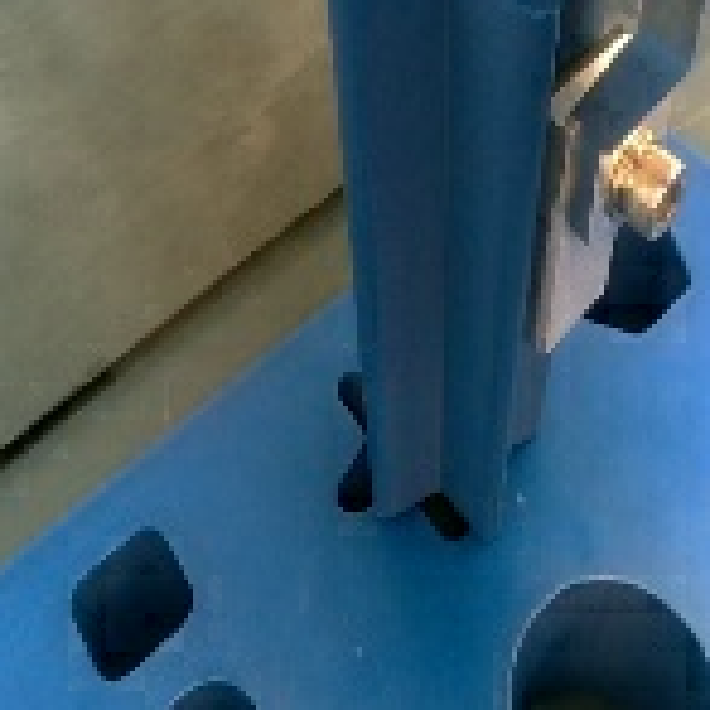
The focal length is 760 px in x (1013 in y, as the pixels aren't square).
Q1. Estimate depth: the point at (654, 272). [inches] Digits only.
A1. 8.7

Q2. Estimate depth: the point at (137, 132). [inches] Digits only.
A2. 10.5

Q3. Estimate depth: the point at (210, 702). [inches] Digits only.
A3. 6.4

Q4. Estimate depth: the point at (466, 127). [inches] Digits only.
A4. 4.0

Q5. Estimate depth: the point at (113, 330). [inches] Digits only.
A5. 10.4

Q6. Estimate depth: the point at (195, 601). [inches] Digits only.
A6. 6.7

